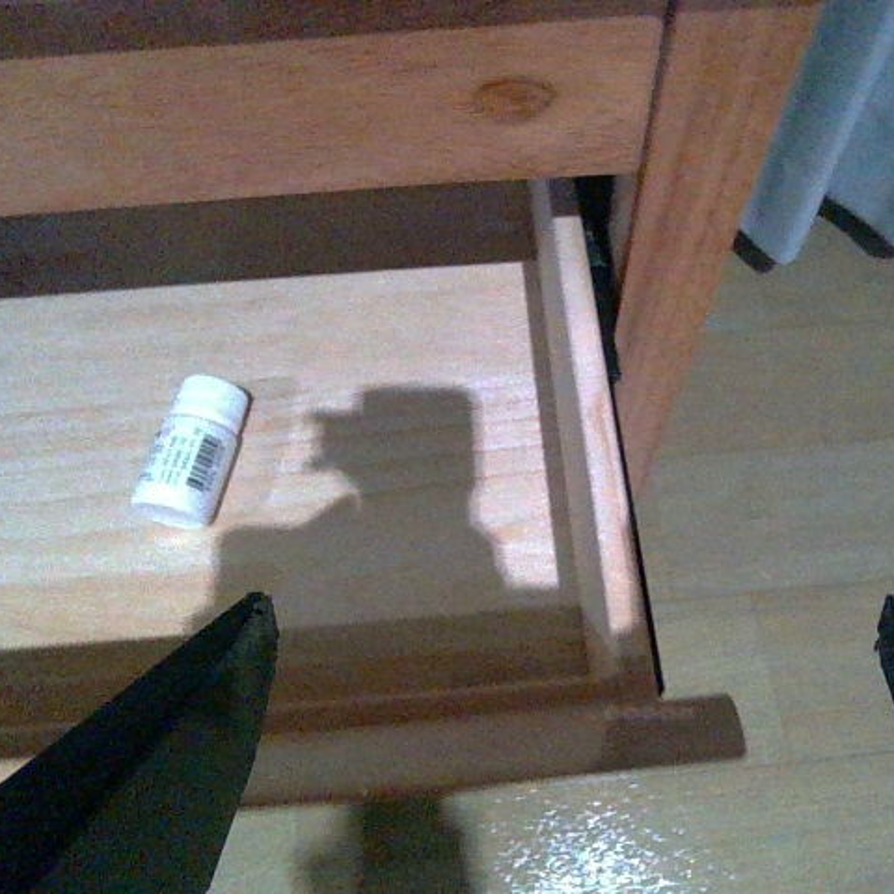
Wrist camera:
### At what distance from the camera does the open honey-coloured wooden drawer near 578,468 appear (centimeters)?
Roughly 25.0 centimeters from the viewpoint.

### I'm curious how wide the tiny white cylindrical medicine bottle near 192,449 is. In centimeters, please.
My estimate is 3.0 centimeters.

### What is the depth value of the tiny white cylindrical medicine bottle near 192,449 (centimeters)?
It's 28.3 centimeters away.

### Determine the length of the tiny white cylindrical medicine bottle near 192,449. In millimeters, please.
About 61 millimeters, I think.

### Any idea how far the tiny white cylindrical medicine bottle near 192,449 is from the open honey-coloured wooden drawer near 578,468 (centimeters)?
Close to 14.8 centimeters.

